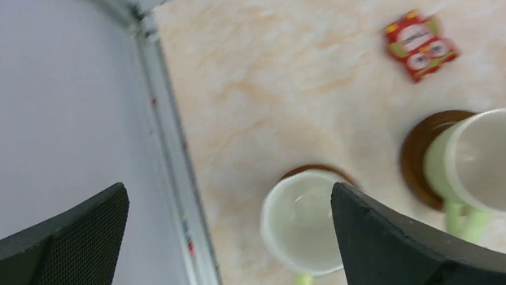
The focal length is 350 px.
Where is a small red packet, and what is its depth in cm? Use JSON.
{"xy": [418, 46], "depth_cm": 37.3}
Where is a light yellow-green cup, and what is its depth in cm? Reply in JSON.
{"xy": [495, 158], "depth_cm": 30.9}
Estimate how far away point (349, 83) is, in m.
0.404
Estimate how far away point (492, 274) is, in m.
0.059
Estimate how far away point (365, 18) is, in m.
0.407
